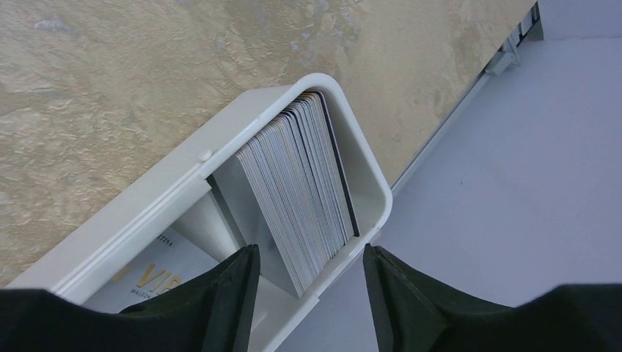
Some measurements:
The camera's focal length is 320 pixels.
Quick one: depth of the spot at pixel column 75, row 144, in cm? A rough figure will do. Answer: 14
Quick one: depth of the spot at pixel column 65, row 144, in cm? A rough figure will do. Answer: 14
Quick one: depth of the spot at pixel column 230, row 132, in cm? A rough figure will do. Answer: 13
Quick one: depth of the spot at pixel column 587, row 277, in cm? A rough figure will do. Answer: 21
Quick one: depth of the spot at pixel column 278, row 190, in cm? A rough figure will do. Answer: 14
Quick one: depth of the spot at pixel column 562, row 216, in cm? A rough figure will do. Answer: 24
